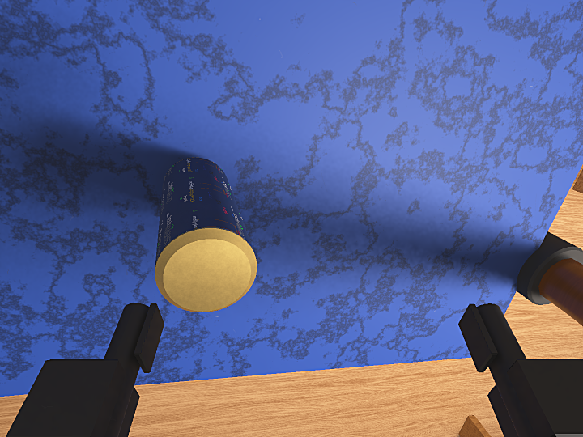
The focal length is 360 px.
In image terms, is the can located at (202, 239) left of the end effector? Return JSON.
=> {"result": true}
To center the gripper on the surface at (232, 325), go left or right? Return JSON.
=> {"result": "left"}
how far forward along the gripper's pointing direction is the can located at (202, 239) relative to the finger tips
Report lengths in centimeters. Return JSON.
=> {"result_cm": 5.4}
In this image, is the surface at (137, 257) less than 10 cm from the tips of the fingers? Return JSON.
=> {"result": false}
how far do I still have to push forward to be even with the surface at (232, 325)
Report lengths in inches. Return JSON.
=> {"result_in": 5.5}
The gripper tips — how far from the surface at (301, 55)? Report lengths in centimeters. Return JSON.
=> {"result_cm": 22.3}
